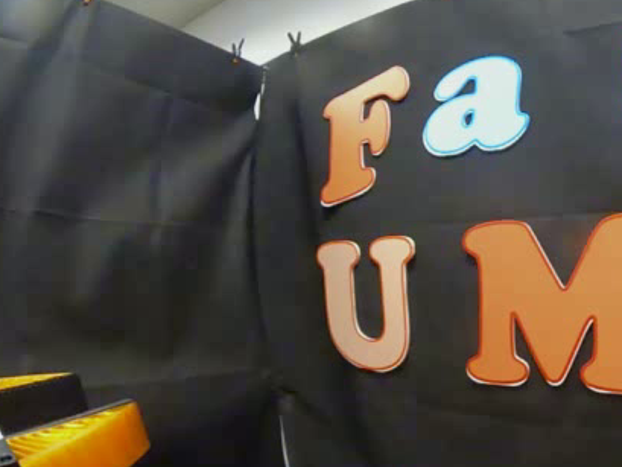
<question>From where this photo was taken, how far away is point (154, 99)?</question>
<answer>1.180 metres</answer>
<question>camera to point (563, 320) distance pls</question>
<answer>0.659 metres</answer>
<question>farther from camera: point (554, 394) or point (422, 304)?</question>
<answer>Point (422, 304)</answer>
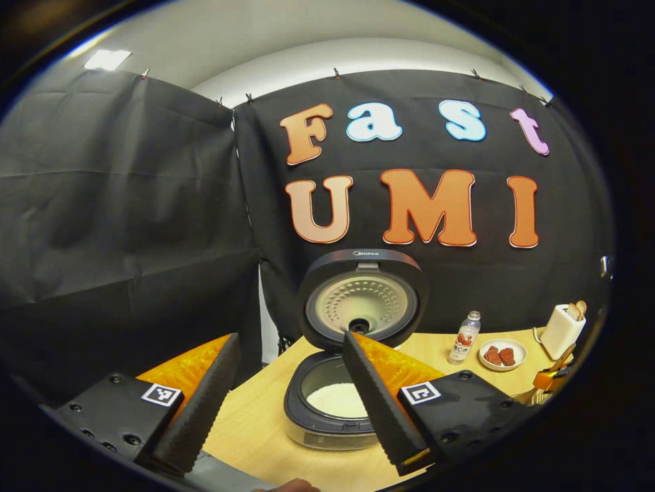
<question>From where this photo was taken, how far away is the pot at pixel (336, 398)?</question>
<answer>0.385 metres</answer>
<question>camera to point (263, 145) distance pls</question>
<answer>1.099 metres</answer>
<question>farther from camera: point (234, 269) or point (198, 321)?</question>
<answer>Point (234, 269)</answer>
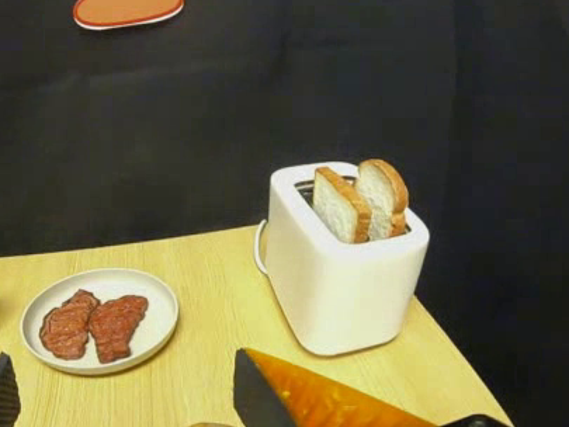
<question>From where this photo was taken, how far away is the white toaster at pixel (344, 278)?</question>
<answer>0.422 metres</answer>
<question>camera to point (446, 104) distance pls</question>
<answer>0.783 metres</answer>
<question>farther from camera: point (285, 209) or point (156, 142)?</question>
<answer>Point (156, 142)</answer>
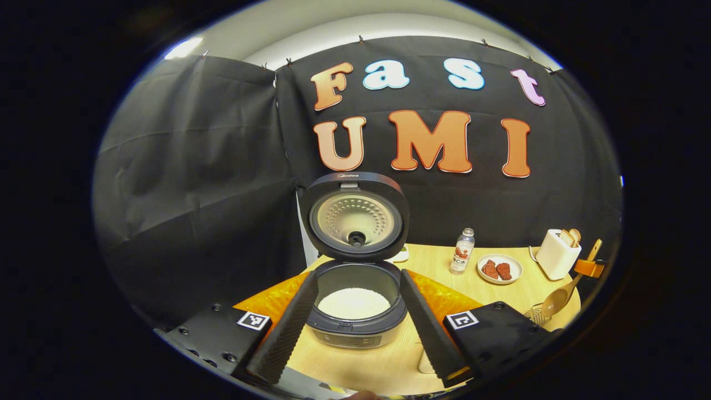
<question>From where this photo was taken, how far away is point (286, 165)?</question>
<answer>1.157 metres</answer>
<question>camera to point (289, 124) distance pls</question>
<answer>1.076 metres</answer>
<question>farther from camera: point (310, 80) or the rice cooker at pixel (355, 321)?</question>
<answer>Point (310, 80)</answer>
